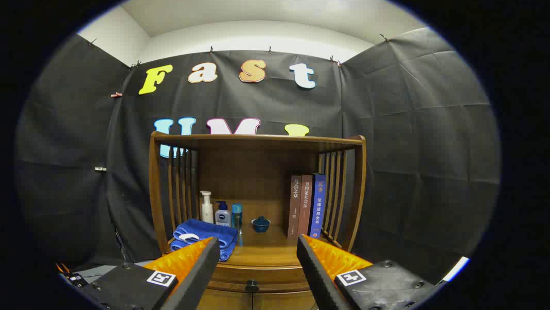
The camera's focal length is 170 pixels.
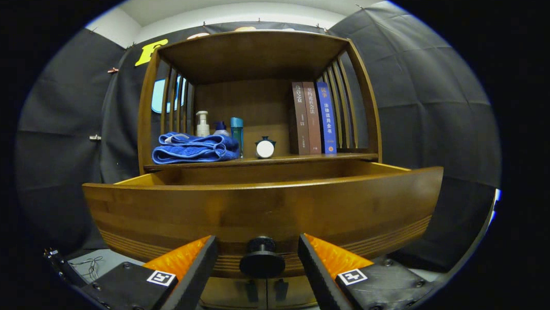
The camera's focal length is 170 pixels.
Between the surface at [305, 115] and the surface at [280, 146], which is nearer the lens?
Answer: the surface at [305, 115]
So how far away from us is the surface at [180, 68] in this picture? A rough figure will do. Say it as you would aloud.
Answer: forty-two centimetres
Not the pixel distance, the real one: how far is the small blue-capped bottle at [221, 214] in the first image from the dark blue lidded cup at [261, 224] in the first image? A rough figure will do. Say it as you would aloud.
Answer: fifteen centimetres
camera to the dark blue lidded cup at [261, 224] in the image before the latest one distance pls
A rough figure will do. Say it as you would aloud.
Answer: fifty-seven centimetres
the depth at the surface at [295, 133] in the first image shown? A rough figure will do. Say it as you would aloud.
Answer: one hundred six centimetres
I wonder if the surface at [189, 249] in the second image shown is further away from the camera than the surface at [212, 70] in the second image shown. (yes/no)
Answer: no
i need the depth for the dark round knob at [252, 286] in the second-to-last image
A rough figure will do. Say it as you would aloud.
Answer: thirty-one centimetres
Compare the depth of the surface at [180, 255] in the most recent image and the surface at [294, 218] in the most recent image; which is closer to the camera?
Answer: the surface at [180, 255] in the most recent image
